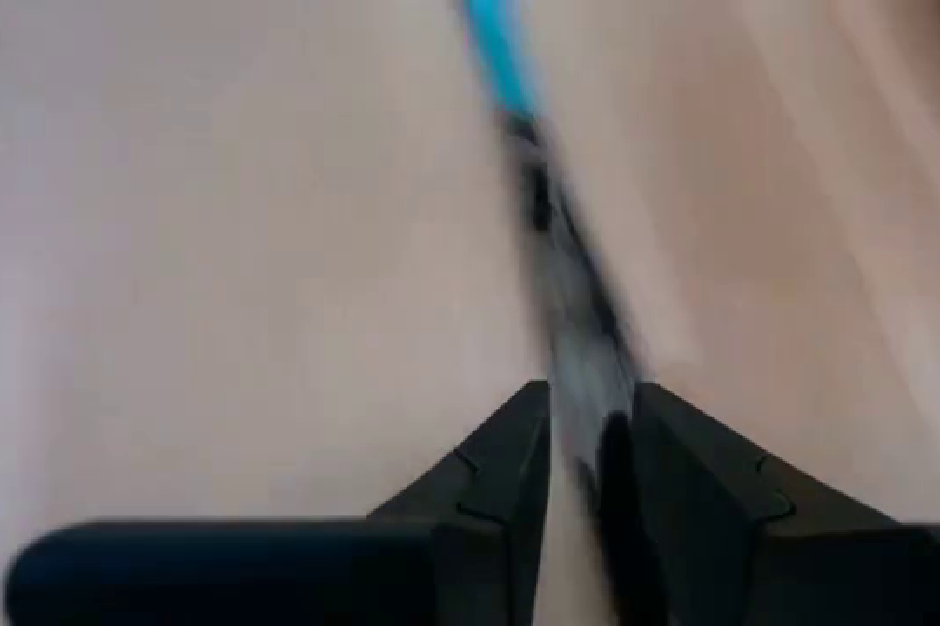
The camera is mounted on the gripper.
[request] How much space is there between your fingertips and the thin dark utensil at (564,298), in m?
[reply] 0.031 m
